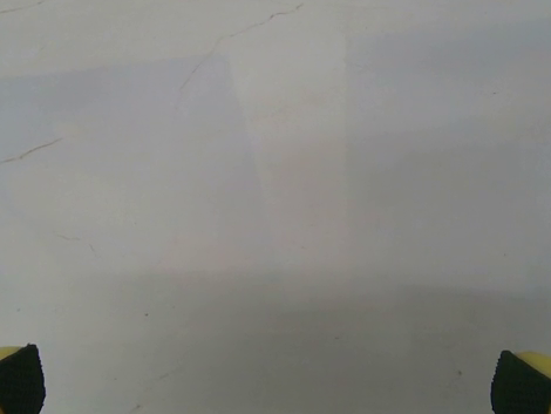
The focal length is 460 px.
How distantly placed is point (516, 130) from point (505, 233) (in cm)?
5.6

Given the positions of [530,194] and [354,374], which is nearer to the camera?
[354,374]

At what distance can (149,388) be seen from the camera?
15.6cm

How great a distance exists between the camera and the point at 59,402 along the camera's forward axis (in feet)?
0.515

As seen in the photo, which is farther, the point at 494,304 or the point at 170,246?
the point at 170,246

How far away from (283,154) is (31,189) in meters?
0.125

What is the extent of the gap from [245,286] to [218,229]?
3.0 cm

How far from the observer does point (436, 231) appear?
0.180m

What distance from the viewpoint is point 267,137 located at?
0.223 metres

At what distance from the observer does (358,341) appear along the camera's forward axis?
0.517 feet

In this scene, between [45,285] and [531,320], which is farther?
[45,285]

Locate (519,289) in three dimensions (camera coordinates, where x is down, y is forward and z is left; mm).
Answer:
(29, 162, -85)

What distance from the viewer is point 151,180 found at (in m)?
0.215

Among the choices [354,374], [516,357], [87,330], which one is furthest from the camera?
[87,330]

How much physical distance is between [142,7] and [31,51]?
0.080 m

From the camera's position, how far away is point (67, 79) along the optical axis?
27.4 centimetres

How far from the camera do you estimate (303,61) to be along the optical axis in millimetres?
255

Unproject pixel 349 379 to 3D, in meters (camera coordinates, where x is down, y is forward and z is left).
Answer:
(0.056, 0.151, -0.024)

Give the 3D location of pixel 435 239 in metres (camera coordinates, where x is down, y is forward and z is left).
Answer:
(0.013, 0.178, -0.061)

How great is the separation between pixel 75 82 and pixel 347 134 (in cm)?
16.8

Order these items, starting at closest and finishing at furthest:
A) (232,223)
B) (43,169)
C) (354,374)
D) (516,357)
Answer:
(516,357) < (354,374) < (232,223) < (43,169)

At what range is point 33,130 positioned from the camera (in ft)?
0.817

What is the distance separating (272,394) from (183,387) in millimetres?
31
